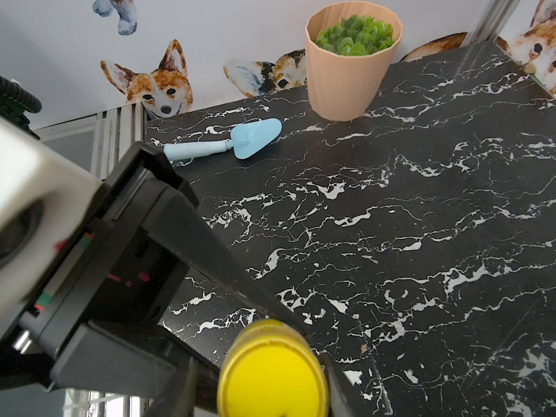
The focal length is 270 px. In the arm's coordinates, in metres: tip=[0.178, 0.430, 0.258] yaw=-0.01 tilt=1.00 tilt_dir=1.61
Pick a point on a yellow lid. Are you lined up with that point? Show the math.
Yellow lid: at (272, 394)
Spot straight below the gripper: (260, 374)
Error right in the image: about 0.004 m
Error up in the image: about -0.006 m
Image right, in the arm's axes = (cos(yaw), sin(yaw)) = (cos(-0.01), sin(-0.01)) = (1.000, -0.010)
Image up, in the arm's axes = (-sin(yaw), cos(yaw)) = (0.010, 1.000)
Move = error right * image right + error up * image up = 0.004 * (1.000, -0.010) + (-0.006) * (0.010, 1.000) = (0.004, -0.006) m
New position = tip + move = (0.178, 0.430) + (0.004, -0.006) = (0.182, 0.424) m
Distance to move = sqrt(0.004^2 + (-0.006)^2) = 0.007 m
Lined up (within 0.02 m)? 0.007 < 0.02, so yes
